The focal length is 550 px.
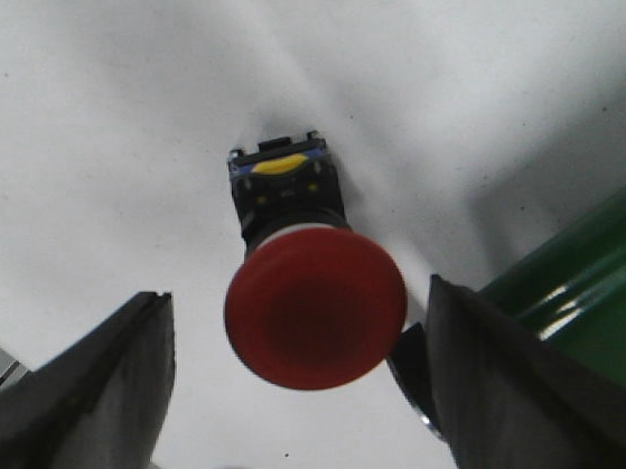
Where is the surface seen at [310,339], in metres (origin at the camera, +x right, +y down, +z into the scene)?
(0.000, 0.022, 0.115)

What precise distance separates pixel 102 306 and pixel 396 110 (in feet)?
0.395

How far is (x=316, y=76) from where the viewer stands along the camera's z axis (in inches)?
6.56

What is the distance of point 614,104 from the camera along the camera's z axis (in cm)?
18.4

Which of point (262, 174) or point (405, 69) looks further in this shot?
point (405, 69)

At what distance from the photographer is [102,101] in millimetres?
161

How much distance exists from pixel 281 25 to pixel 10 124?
0.086m

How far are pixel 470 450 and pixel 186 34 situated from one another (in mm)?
128

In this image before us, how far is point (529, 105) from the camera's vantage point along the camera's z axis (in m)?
0.181

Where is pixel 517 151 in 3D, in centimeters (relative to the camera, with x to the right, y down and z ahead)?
(6.9, -2.8, 18.7)

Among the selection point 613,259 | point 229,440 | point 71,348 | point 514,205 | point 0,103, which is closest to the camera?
point 71,348

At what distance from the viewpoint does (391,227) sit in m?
0.194

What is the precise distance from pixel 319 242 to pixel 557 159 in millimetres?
120

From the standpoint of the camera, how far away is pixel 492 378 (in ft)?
0.310

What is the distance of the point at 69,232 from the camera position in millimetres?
178

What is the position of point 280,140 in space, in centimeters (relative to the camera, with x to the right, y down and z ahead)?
(-1.0, -3.0, 17.2)

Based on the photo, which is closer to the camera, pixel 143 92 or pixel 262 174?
pixel 262 174

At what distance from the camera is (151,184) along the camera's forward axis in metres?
0.174

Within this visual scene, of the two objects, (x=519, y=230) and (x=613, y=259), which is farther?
(x=519, y=230)

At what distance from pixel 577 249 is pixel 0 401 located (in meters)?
0.121

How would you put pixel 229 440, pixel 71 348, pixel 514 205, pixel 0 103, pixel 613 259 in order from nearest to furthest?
pixel 71 348 → pixel 613 259 → pixel 0 103 → pixel 514 205 → pixel 229 440

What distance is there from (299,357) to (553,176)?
4.88 inches

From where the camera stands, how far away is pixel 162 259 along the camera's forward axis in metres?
0.187
